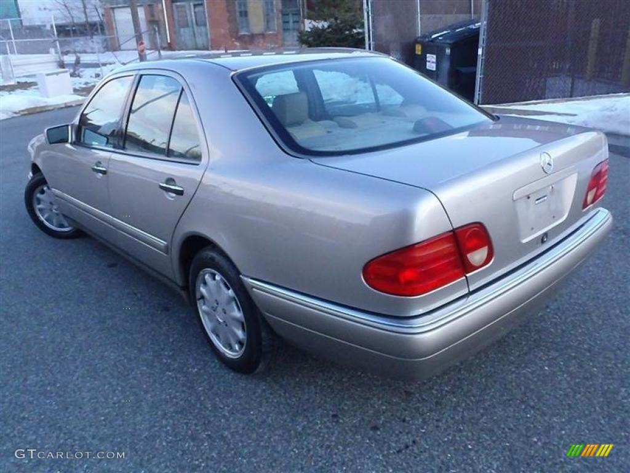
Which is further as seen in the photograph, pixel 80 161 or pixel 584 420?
pixel 80 161

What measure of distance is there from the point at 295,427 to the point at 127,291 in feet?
6.38

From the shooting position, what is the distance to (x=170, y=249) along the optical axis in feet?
9.92

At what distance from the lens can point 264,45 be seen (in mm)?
34750

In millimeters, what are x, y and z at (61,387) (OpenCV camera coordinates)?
(-1308, 775, 2887)

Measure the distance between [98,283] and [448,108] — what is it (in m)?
2.74

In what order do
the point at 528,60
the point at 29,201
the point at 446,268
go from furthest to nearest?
the point at 528,60 → the point at 29,201 → the point at 446,268

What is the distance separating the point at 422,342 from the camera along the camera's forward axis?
6.64 feet

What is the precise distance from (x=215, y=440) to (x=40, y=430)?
0.83 meters

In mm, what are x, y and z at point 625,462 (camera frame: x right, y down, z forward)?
(1206, 878, 2176)

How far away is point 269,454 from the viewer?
235cm

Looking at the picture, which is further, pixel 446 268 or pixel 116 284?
pixel 116 284

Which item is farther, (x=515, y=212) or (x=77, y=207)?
(x=77, y=207)

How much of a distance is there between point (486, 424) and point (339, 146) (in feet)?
4.54

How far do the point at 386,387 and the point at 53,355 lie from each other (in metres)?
1.89

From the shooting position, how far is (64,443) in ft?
8.16

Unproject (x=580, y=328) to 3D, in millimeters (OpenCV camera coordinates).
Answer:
(1469, 509, 3100)

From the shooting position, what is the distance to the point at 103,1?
135ft

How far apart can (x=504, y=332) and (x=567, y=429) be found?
0.48 m

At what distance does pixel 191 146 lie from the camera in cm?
284

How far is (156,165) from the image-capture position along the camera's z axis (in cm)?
305

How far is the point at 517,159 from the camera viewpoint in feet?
7.50

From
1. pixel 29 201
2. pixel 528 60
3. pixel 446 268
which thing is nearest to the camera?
pixel 446 268
